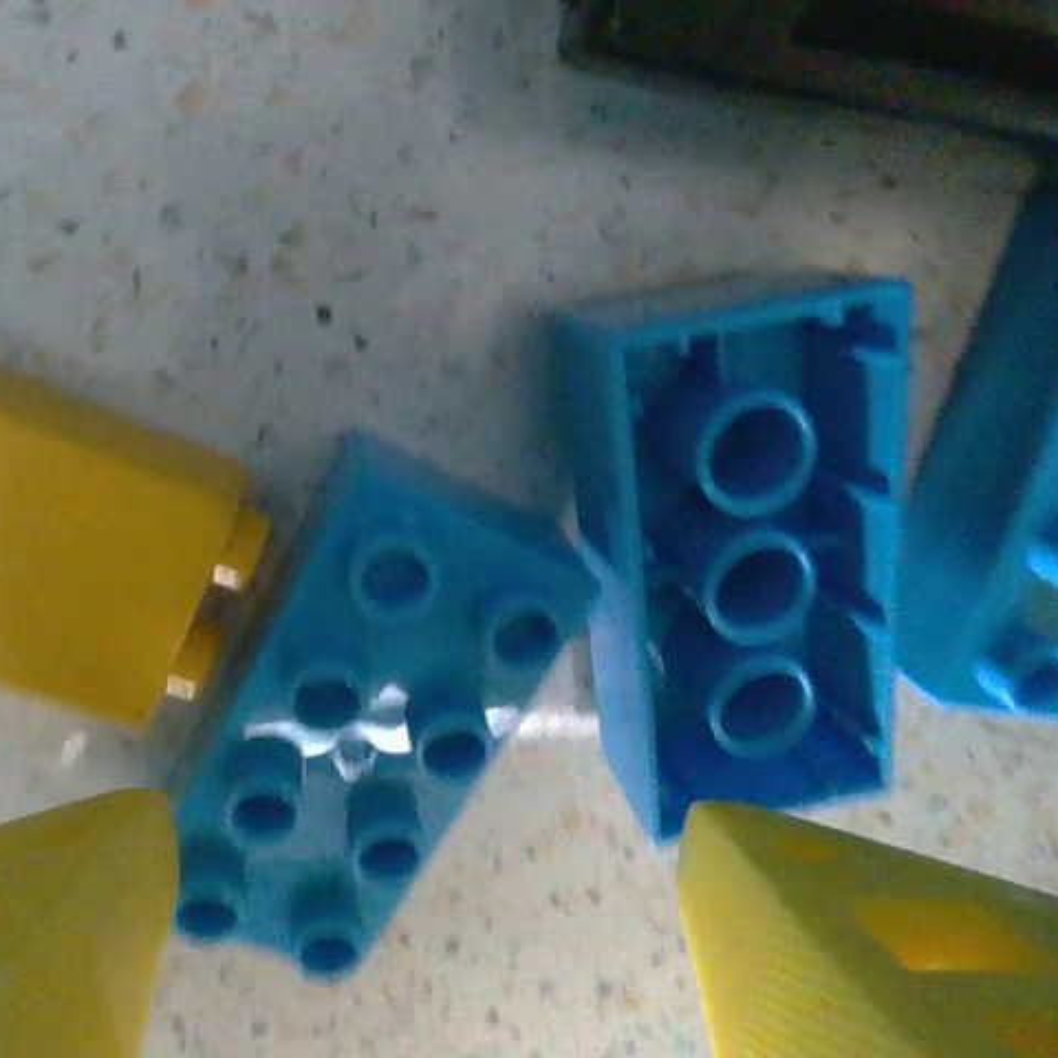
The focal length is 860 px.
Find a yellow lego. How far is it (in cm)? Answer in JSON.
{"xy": [34, 541], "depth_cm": 9.1}
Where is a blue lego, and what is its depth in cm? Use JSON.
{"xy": [426, 600], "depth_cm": 9.0}
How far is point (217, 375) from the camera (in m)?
0.102
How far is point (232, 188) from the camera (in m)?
0.095
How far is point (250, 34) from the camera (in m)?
0.090
